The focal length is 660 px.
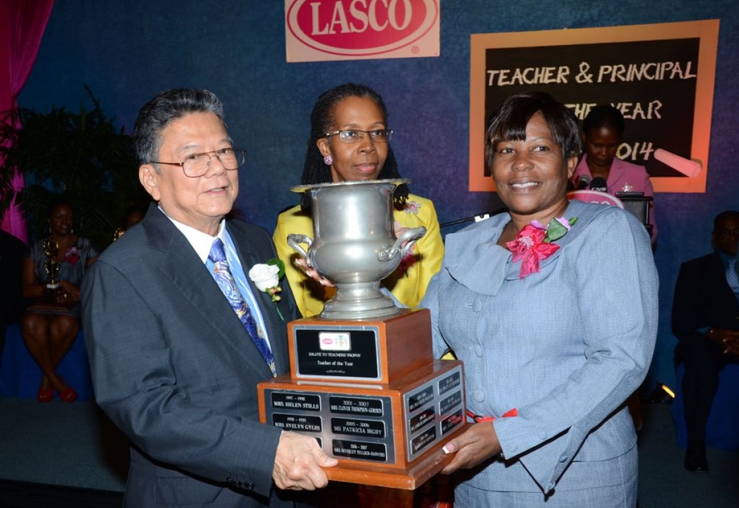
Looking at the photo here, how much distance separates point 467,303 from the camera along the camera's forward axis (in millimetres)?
1829

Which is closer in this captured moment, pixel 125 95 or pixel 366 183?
pixel 366 183

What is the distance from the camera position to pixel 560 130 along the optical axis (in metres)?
1.78

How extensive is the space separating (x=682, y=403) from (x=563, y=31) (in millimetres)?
3142

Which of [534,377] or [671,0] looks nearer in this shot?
[534,377]

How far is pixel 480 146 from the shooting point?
5.95 meters

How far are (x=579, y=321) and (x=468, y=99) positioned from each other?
14.9 ft

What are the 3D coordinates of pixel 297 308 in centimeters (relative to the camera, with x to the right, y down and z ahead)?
(-23, 17, 210)

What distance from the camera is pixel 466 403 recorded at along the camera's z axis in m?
1.83

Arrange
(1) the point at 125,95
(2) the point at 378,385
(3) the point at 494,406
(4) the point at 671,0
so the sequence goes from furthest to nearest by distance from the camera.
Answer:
(1) the point at 125,95, (4) the point at 671,0, (3) the point at 494,406, (2) the point at 378,385

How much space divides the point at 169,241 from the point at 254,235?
16.5 inches

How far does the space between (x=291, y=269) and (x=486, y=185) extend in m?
3.83

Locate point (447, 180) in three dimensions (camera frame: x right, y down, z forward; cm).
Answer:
(72, -68, 610)

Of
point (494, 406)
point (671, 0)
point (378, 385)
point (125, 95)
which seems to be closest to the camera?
point (378, 385)

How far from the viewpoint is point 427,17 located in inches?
232

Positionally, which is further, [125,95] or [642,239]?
[125,95]

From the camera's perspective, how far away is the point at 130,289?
5.31ft

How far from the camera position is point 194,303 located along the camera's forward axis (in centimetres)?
168

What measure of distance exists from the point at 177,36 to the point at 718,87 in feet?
16.4

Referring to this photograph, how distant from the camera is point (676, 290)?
474 cm

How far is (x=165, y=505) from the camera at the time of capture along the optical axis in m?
1.67

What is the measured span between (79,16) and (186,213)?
20.6ft

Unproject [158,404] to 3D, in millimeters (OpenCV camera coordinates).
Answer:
(-495, 352, 1552)
